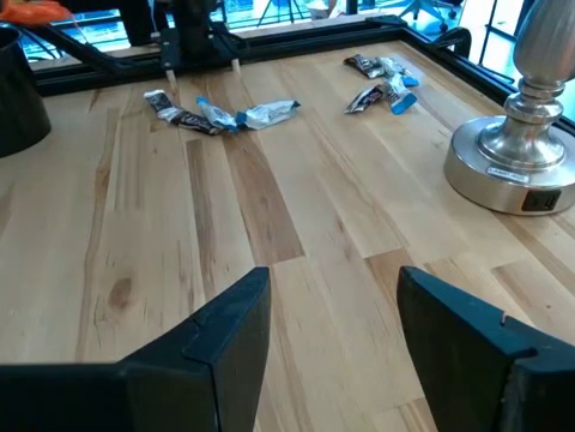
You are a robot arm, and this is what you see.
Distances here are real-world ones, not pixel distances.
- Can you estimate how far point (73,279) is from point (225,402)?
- 31.8 cm.
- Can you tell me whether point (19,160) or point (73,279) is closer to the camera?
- Point (73,279).
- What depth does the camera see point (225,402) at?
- 6.5 cm.
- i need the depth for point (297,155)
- 44.7 cm.
